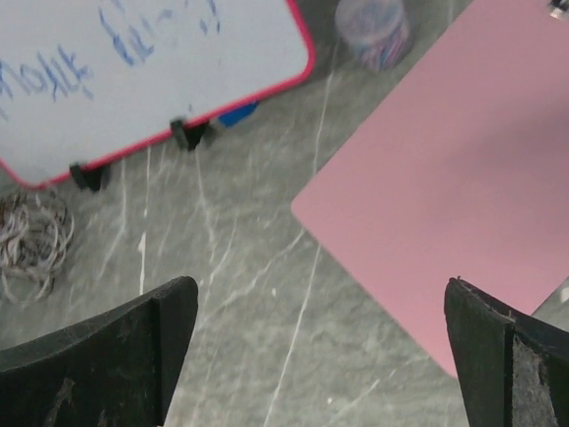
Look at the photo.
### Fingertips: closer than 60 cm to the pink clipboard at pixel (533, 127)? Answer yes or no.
Yes.

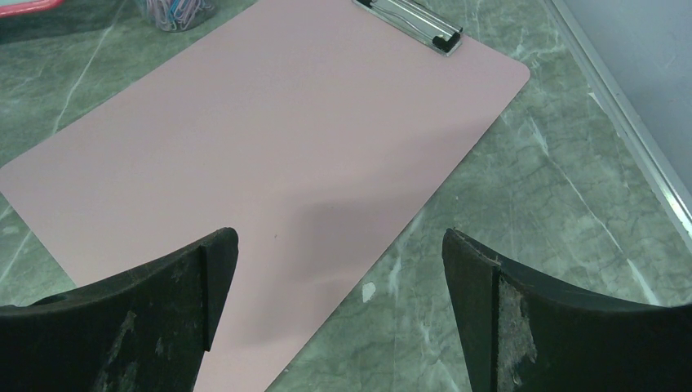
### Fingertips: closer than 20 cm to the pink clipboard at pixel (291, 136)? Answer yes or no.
Yes.

